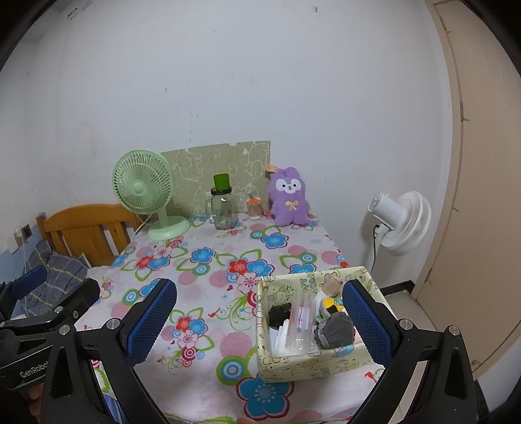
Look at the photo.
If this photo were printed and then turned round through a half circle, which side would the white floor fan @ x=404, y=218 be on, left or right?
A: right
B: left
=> B
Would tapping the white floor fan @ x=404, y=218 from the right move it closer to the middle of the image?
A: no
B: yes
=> B
